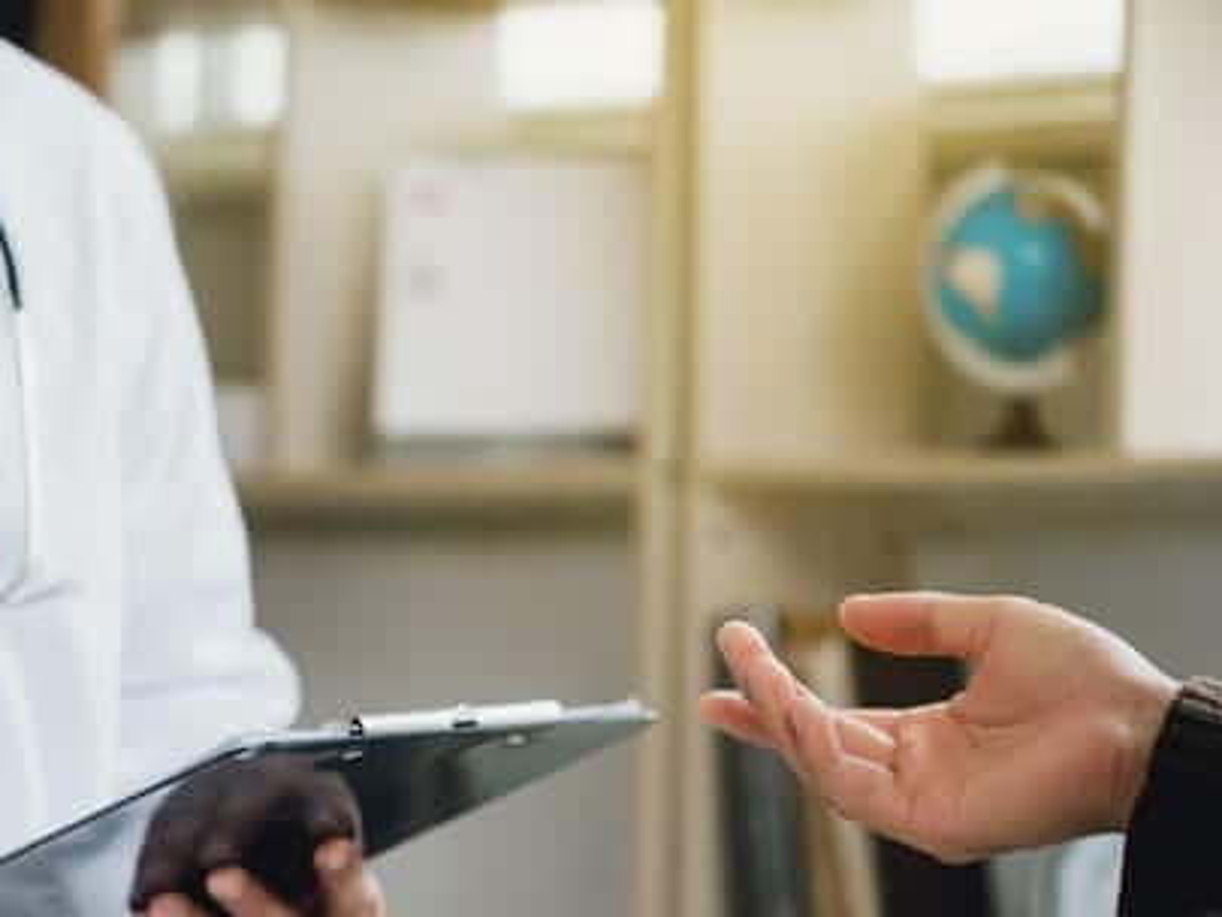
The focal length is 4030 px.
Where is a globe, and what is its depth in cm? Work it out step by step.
Location: (1015, 285)
Endpoints: (1015, 170), (1015, 441)
Apparent span = 441 - 170 = 271 px
Real span ~ 17.5 cm
Depth = focal length * real span / apparent span = 4030 * 17.5 / 271 = 260.2 cm
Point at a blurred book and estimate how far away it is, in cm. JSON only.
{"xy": [761, 855], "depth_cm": 260.6}
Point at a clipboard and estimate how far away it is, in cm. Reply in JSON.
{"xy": [221, 828], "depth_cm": 145.6}
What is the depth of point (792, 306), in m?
2.66
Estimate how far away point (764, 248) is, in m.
2.64
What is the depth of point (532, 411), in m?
2.74
